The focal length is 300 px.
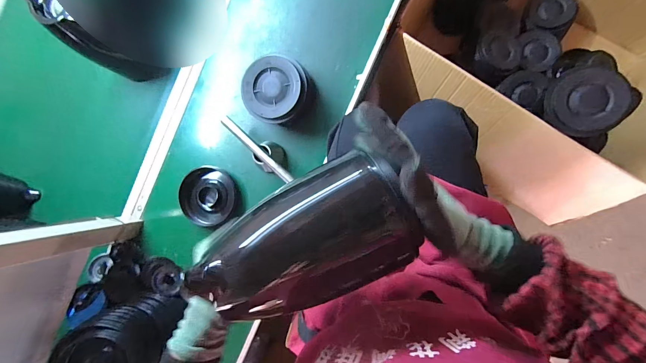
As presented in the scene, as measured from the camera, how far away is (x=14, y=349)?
0.552 m

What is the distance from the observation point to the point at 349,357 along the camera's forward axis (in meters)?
0.298

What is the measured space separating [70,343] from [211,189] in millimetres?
326

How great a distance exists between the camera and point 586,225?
1.106 m

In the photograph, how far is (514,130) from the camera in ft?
1.993

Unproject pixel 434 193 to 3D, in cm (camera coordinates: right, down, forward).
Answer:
(8.9, 0.9, 24.0)

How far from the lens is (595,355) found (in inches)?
10.49

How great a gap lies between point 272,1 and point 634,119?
88.5cm

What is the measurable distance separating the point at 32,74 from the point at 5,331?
0.606 m

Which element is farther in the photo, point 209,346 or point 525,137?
point 525,137

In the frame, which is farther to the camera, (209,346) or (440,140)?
(440,140)

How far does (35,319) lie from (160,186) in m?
0.325

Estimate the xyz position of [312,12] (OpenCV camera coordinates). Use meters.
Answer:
(-0.021, -0.348, 0.615)

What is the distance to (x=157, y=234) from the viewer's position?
2.118ft

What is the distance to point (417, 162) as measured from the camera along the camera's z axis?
228 mm

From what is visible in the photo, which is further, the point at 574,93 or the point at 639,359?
the point at 574,93

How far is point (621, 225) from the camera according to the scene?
1.101 meters

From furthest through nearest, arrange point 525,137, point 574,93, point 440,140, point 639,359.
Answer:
point 525,137 > point 574,93 > point 440,140 > point 639,359

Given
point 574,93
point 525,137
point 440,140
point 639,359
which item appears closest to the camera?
point 639,359

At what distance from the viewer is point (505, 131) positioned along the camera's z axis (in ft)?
2.035

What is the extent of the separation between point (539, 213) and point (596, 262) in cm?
68.7

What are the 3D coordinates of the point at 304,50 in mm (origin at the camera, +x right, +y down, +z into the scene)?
(-38, -268, 613)

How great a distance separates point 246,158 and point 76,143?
58.9cm
